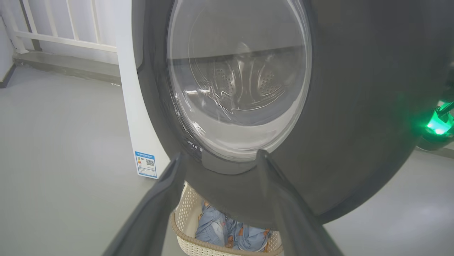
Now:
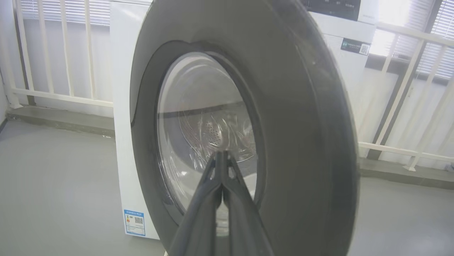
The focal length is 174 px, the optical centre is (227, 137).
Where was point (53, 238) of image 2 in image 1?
[70, 176]
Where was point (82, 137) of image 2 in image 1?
[91, 84]
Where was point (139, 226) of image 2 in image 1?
[151, 168]
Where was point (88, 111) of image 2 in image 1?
[94, 58]
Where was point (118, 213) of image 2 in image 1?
[131, 156]
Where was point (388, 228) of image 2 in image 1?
[395, 191]
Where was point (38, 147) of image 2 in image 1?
[48, 92]
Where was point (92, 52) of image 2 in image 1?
out of view
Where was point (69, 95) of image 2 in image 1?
[73, 39]
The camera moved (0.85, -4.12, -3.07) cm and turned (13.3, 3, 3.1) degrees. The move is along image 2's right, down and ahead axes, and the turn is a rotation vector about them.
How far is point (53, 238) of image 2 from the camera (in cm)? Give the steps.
In image 1: (70, 176)
Lens distortion: too large to triangulate
Estimated depth ≈ 56.0 cm
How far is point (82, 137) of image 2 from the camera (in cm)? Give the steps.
In image 1: (91, 84)
Lens distortion: small
Without the rotation = (91, 84) rotated by (-13.3, -3, -3.1) degrees = (80, 132)
Parallax in y = 132 − 137 = -5 px, too small to triangulate
Estimated depth ≈ 129.5 cm
